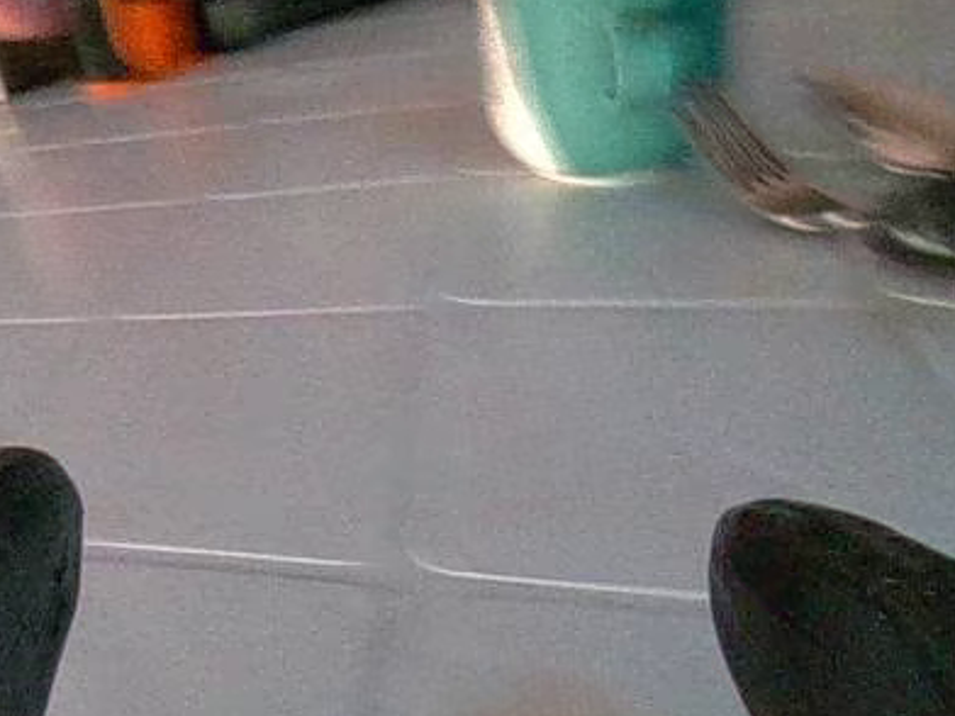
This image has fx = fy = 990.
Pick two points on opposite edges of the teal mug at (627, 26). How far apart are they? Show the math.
True size ≈ 7.8 cm
Edge pixels: (481, 26), (724, 26)
Size in pixels = 724 - 481 = 243 px
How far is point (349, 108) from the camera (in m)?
0.47
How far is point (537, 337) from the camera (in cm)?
25.0
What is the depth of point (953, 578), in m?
0.08
